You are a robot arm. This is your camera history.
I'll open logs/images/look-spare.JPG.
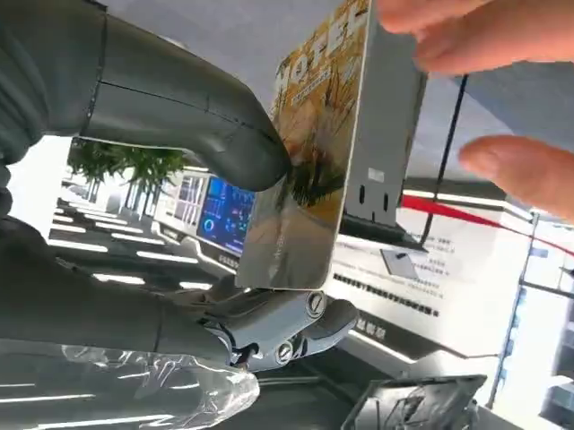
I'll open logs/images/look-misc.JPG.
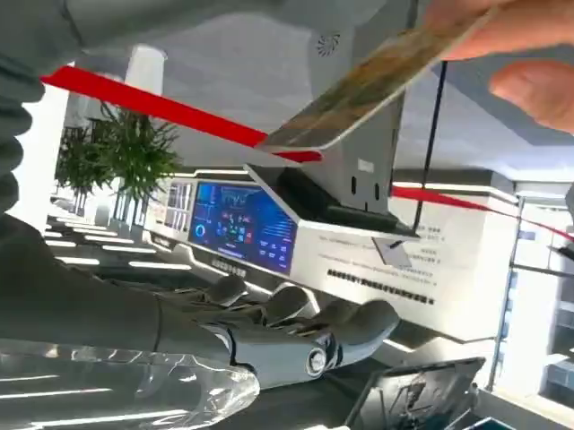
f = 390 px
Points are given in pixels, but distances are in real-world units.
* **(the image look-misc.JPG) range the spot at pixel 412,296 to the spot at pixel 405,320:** 31.9 centimeters
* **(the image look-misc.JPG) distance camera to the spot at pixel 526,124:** 303.1 centimeters
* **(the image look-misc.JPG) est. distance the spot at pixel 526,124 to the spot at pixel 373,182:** 257.6 centimeters
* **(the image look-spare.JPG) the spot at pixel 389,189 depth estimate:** 109.5 centimeters
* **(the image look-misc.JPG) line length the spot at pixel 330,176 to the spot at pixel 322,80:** 29.1 centimeters
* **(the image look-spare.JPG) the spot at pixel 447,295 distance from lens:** 477.6 centimeters
